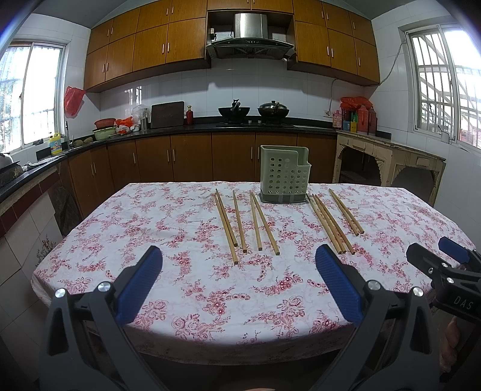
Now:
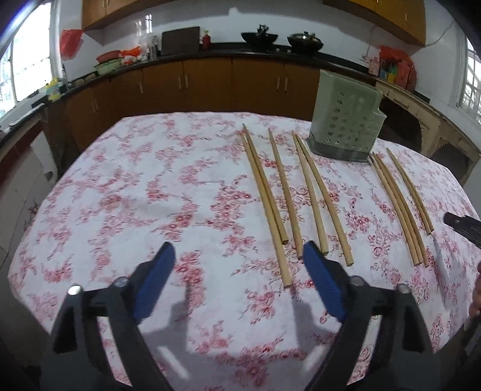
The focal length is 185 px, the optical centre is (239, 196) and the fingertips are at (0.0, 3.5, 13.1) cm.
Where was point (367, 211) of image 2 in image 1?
[296, 229]
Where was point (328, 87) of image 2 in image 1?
[264, 157]
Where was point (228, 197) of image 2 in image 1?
[205, 228]
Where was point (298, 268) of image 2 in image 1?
[243, 256]
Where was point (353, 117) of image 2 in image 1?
[283, 172]
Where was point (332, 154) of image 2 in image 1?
[275, 200]
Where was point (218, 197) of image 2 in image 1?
[199, 228]
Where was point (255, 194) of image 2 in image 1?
[220, 226]
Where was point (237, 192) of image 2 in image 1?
[210, 225]
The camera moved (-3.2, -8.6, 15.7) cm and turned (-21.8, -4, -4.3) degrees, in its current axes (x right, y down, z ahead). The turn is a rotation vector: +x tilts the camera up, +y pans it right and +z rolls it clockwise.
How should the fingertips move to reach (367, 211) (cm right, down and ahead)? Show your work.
Same point in image 1: (296, 229)
Lens distortion: too large to triangulate
Depth ≈ 21.4 cm
Right of the camera ≈ 18.0 cm
Down from the camera ≈ 2.2 cm
Offset = (right, down, depth) - fingertips = (18.0, 2.2, 21.4) - (0.0, 3.5, 13.1) = (18.0, -1.3, 8.3) cm
Between the fingers? no
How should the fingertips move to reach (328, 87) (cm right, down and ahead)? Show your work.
Same point in image 1: (264, 157)
Lens distortion: too large to triangulate
Depth ≈ 22.3 cm
Right of the camera ≈ 13.5 cm
Down from the camera ≈ -16.7 cm
Offset = (right, down, depth) - fingertips = (13.5, -16.7, 22.3) - (0.0, 3.5, 13.1) = (13.5, -20.2, 9.2) cm
Between the fingers? no
